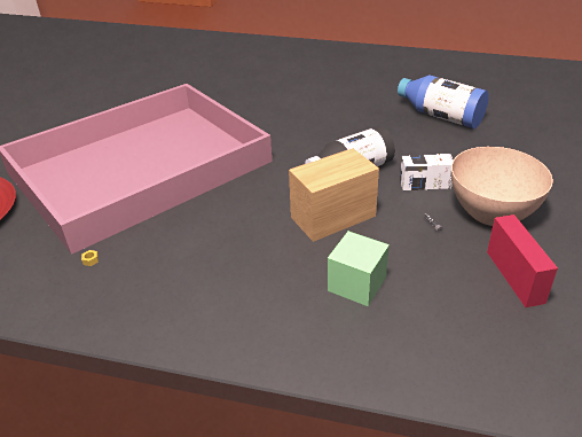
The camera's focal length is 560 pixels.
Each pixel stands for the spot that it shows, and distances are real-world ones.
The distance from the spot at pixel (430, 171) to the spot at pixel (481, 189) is 72mm.
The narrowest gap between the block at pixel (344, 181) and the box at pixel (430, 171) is 62mm.
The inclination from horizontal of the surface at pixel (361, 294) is 90 degrees.
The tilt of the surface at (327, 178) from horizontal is 0 degrees.
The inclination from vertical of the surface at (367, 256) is 90 degrees.
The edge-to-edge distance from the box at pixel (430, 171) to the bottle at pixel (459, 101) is 128mm.
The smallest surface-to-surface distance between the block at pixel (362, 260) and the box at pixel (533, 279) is 125mm.
